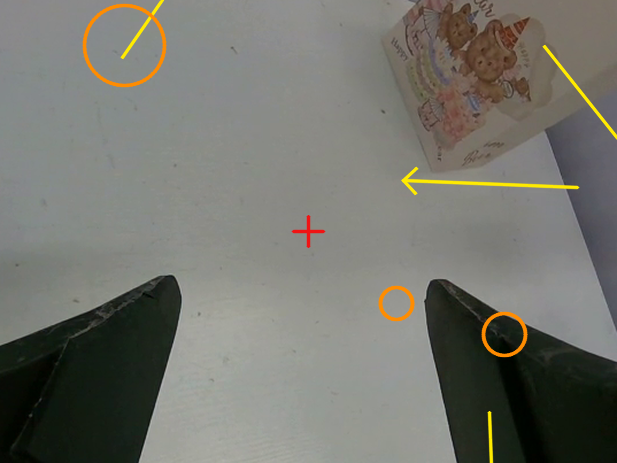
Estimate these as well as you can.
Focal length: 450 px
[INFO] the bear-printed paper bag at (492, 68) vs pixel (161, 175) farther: the bear-printed paper bag at (492, 68)
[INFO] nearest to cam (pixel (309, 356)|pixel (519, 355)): pixel (519, 355)
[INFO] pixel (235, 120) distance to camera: 18.5 inches
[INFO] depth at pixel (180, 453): 13.5 inches
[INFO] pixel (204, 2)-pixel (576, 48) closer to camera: pixel (576, 48)
